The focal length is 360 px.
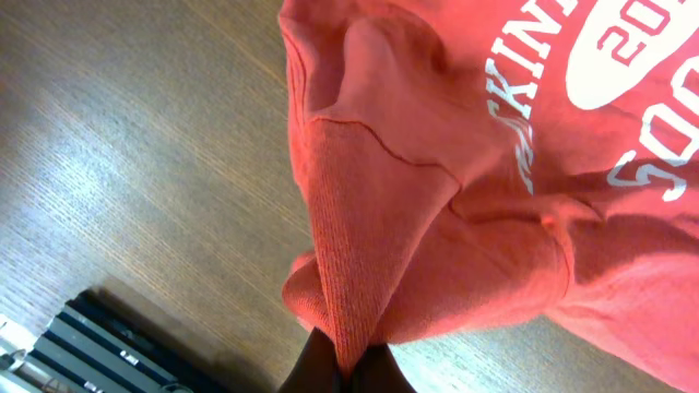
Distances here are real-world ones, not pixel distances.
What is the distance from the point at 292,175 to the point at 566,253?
0.180m

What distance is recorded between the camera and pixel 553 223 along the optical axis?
0.674 ft

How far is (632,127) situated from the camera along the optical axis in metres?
0.210

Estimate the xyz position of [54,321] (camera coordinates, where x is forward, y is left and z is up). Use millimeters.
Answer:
(254, 215, -90)

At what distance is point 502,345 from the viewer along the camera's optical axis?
0.284 m

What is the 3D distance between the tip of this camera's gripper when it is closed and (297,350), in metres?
0.212

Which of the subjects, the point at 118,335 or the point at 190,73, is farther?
the point at 118,335

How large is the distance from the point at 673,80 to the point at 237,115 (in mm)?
271

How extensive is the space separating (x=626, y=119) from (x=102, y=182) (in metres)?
0.349

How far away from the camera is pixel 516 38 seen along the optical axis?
203mm

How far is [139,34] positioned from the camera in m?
0.235

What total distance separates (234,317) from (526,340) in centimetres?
23.4

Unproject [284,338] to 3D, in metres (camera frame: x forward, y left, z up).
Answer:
(0.280, 0.053, -0.112)

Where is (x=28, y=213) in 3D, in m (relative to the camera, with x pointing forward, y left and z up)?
(0.258, 0.237, -0.012)

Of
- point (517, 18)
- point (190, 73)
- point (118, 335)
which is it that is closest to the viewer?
point (517, 18)

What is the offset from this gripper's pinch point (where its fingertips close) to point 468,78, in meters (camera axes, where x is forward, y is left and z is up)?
(0.116, -0.071, 0.105)

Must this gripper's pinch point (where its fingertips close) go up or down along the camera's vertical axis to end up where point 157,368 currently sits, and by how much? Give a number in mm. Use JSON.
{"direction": "down", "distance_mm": 95}

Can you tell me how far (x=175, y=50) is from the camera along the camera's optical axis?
0.237 metres

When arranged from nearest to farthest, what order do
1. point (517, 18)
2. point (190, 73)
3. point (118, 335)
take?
point (517, 18) → point (190, 73) → point (118, 335)

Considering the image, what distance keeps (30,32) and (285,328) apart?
0.889 feet

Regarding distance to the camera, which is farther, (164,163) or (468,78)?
(164,163)

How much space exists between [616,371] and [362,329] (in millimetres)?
324

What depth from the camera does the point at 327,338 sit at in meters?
0.073

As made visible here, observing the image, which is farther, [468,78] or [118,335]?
[118,335]

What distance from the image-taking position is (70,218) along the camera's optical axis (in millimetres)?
259

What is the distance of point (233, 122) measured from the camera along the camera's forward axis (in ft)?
0.809

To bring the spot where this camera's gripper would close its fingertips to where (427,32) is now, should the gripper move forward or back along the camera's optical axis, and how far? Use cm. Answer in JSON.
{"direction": "forward", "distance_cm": 11.2}
